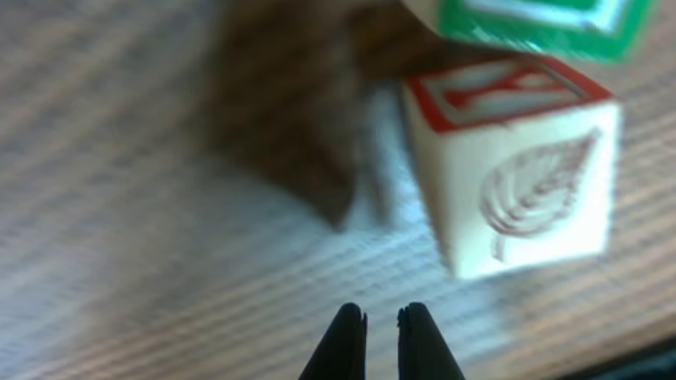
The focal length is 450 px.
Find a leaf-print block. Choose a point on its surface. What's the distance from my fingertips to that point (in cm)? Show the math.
Where the fingertips would meet: pixel (373, 327), depth ≈ 9.5 cm
Leaf-print block: pixel (515, 120), depth ≈ 7.0 cm
Forward = object depth - fingertip depth = 7.0 - 9.5 = -2.5 cm
Right of the fingertips ≈ 2.2 cm
Down from the fingertips ≈ -4.1 cm
Total distance = √(forward² + right² + down²) = √((-2.5)² + 2.2² + (-4.1)²) = 5.3 cm
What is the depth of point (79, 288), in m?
0.111
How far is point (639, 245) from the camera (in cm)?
12.5
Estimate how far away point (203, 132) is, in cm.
9.4
